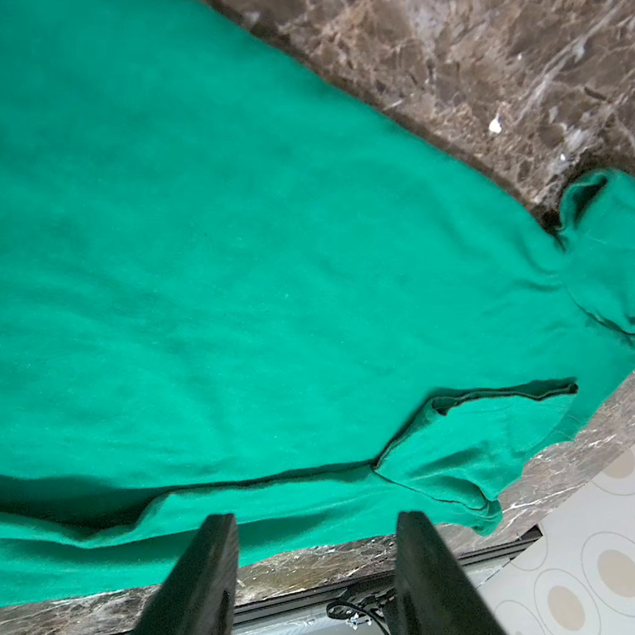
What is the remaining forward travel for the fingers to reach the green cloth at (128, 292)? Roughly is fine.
Close to 8 cm.

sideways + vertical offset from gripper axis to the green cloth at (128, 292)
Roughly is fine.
Go 7 cm left and 2 cm up.

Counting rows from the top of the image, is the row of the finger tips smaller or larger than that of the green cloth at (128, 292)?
The row number is larger for the finger tips.

